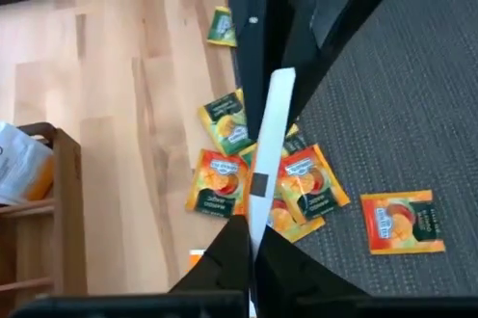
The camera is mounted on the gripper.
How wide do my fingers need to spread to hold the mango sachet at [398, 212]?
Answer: about 7.6 cm
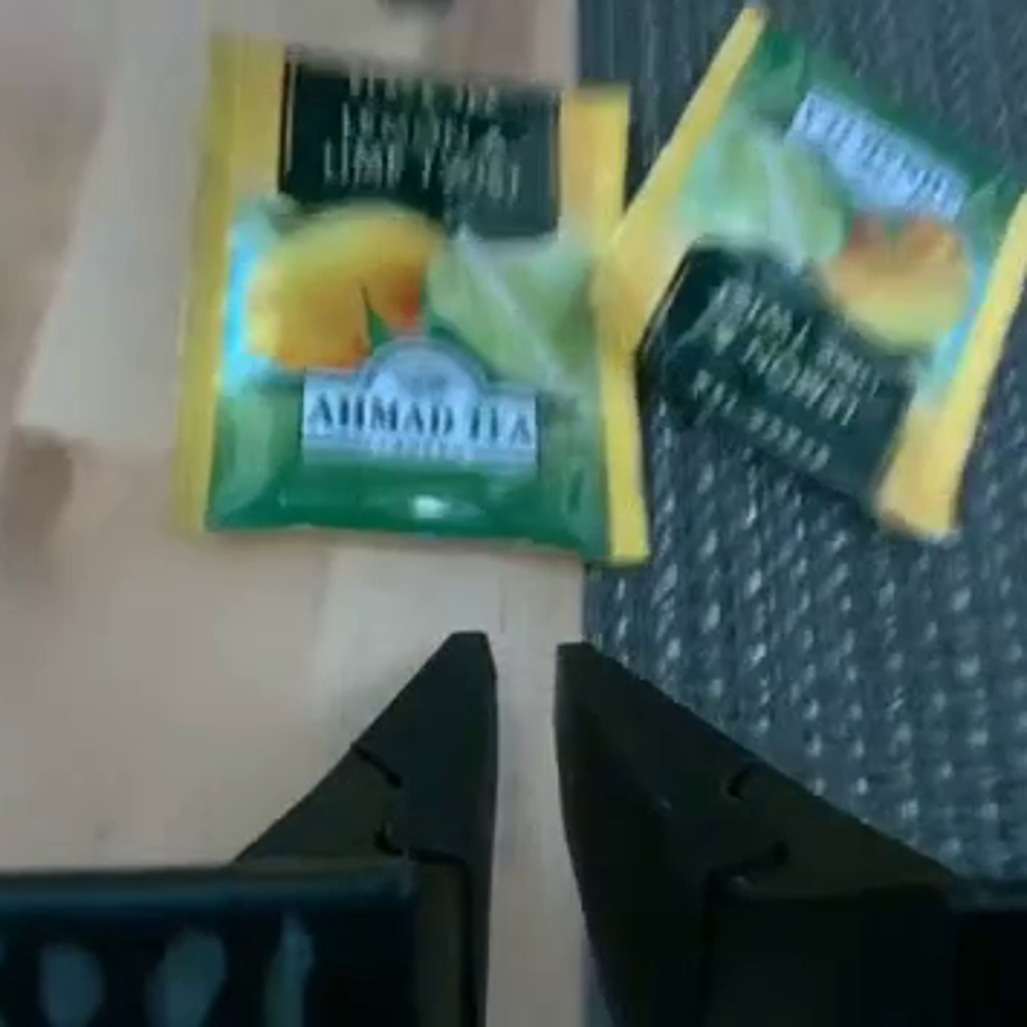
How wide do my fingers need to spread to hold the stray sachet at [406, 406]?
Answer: about 5.8 cm
